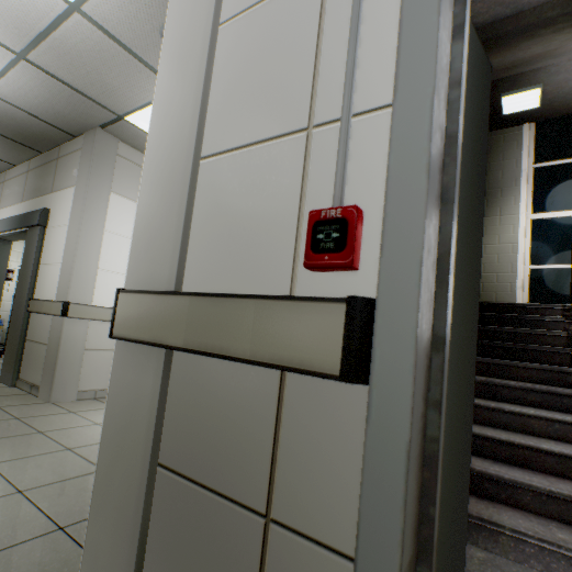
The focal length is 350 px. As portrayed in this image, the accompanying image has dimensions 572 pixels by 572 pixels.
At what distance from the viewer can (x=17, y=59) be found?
3224mm

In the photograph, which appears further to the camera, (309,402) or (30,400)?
(30,400)

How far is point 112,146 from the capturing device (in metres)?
4.39

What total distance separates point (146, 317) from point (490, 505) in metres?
2.31

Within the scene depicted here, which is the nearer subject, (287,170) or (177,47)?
(287,170)

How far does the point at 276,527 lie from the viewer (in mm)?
814

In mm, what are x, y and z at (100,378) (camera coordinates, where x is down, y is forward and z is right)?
(1169, 4281, -2349)

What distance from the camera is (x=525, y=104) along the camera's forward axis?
5.82m

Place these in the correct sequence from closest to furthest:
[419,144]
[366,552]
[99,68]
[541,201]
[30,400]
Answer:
1. [366,552]
2. [419,144]
3. [99,68]
4. [30,400]
5. [541,201]

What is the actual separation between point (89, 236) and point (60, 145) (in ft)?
5.52

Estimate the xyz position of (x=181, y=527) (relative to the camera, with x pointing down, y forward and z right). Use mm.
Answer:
(691, 966, -299)

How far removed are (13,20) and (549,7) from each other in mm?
4004

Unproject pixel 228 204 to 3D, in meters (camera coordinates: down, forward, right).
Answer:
(-0.25, 1.09, -0.18)

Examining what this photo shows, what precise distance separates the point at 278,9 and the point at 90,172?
12.7 feet

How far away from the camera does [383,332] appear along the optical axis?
0.74 m

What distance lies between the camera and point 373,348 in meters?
0.74

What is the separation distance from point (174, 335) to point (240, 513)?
20.3 inches

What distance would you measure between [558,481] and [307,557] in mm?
2254

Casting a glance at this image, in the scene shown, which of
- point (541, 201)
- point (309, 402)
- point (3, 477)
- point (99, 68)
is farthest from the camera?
point (541, 201)

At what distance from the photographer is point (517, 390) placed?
3.00 metres

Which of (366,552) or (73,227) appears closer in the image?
(366,552)

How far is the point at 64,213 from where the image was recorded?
4387 mm

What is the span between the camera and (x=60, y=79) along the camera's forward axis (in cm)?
345
